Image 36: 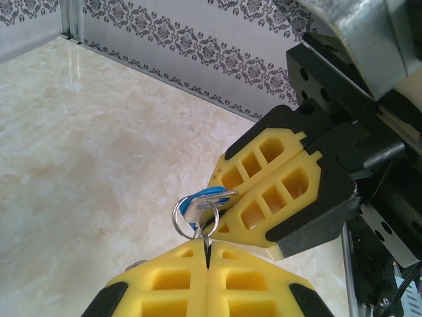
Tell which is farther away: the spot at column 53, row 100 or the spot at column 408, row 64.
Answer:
spot at column 53, row 100
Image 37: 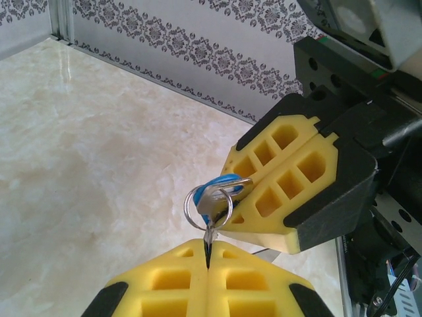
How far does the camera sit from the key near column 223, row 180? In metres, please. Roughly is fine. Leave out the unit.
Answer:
0.10
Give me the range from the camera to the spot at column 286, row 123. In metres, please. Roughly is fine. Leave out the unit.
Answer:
0.12
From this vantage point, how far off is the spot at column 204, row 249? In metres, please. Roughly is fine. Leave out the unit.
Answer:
0.08
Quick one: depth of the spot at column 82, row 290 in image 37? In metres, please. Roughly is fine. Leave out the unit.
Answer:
0.29
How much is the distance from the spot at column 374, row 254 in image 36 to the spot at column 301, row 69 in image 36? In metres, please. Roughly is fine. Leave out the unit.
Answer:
0.41
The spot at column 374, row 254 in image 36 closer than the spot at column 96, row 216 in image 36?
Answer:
Nope
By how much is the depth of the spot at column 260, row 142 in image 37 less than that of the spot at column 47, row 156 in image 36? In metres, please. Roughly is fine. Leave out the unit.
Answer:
0.26
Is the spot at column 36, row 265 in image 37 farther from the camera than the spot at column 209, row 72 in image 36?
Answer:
Nope
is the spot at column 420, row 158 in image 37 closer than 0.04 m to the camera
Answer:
Nope
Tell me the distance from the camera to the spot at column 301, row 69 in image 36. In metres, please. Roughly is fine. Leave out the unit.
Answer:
0.12
